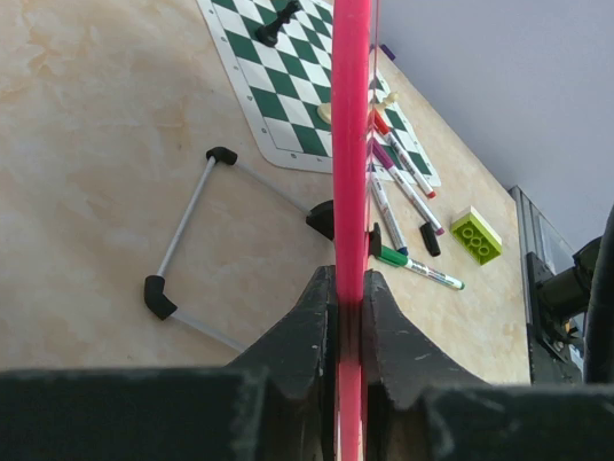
1. If this photo were rotated 180 degrees, which would then sit nearer the top edge, the purple marker at pixel <382, 156> or the green marker at pixel <392, 258>?
the green marker
2. If a banner gradually covered the image from the bottom up, which of the purple marker at pixel <382, 156> or the green marker at pixel <392, 258> would be hidden first?
the green marker
